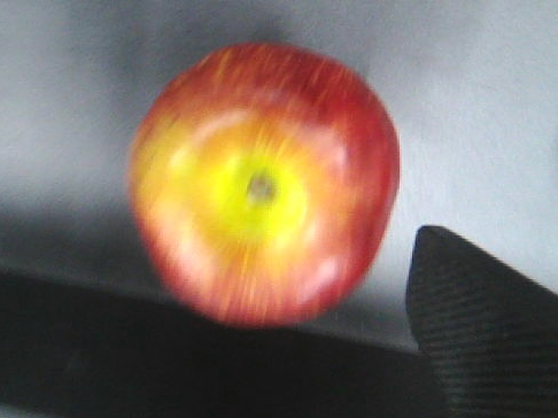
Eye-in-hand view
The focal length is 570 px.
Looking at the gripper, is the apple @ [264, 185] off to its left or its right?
Pretty sure it's right.
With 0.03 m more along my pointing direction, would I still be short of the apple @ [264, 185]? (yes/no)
No.
